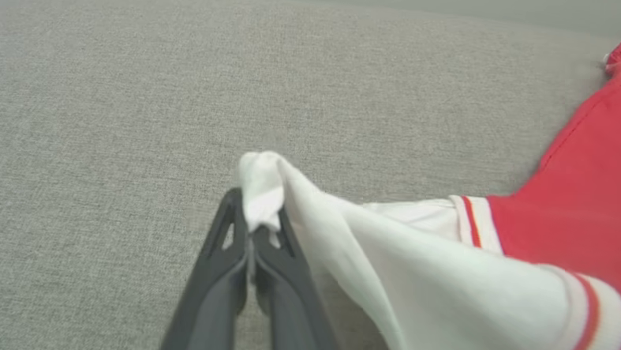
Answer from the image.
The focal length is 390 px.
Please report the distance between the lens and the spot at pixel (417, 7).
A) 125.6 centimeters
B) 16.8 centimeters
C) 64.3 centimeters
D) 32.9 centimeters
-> C) 64.3 centimeters
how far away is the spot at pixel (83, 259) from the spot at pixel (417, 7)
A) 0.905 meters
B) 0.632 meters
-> B) 0.632 meters
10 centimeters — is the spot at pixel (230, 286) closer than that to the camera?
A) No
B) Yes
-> B) Yes
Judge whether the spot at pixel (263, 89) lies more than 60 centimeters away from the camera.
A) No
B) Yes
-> A) No
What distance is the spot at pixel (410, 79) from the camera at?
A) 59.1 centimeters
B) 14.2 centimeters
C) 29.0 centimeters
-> C) 29.0 centimeters
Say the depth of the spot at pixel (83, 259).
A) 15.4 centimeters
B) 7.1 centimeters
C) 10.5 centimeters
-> A) 15.4 centimeters
